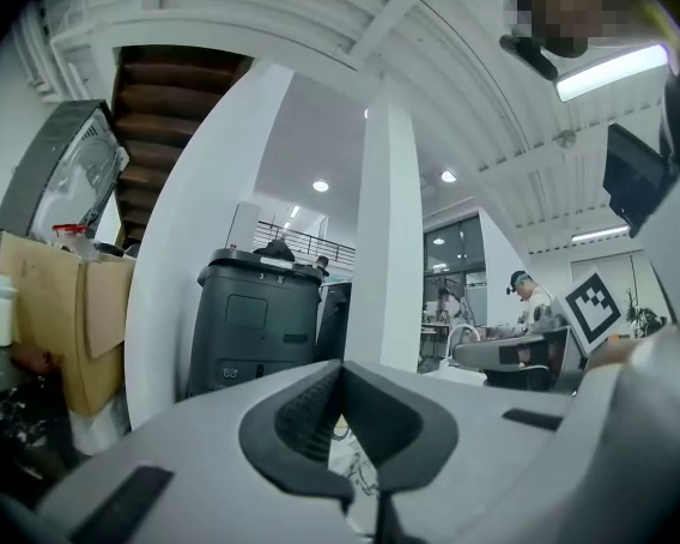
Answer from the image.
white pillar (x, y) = [387, 248]
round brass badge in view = No
